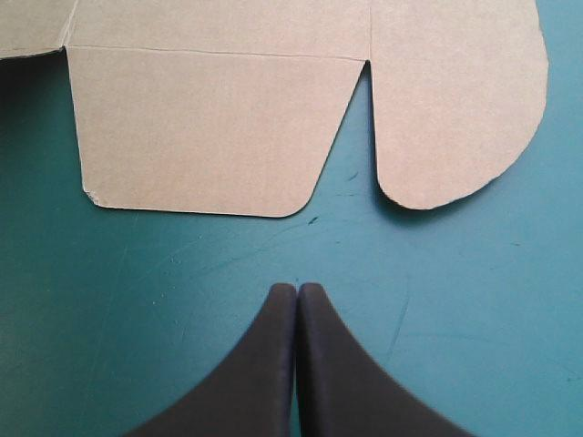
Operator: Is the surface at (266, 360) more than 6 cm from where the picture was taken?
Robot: yes
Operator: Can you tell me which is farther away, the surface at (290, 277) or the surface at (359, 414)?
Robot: The surface at (290, 277) is further away.
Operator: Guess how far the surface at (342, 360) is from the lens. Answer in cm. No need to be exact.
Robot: It's about 8 cm away.
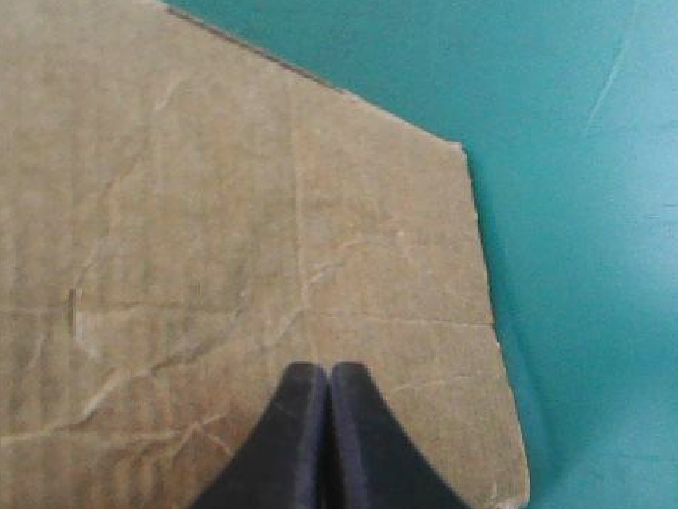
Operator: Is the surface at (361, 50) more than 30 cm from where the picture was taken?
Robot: no
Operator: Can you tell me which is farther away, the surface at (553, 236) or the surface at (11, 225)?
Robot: The surface at (553, 236) is further away.
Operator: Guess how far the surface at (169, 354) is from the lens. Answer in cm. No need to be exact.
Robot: It's about 11 cm away.
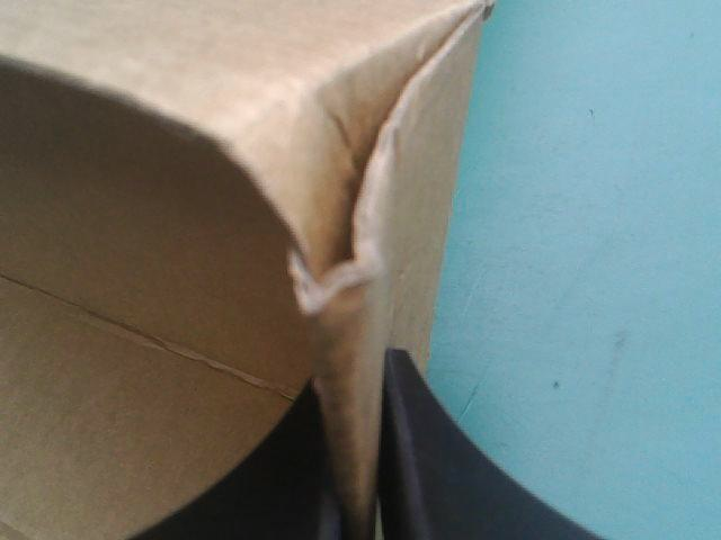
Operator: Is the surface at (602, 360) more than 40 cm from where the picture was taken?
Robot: no
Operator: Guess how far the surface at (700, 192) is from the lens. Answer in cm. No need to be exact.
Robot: It's about 29 cm away.
